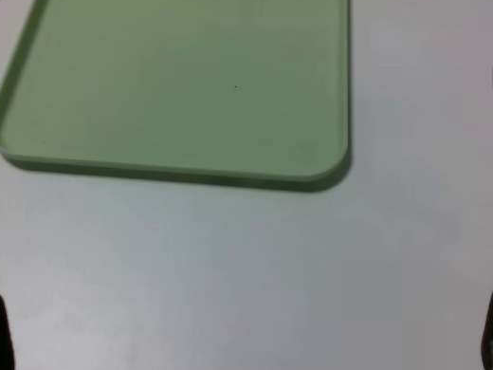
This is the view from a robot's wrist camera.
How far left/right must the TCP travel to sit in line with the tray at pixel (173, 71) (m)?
Around 0.042 m to the left.
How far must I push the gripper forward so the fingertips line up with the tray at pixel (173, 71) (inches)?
13.9 in or so.
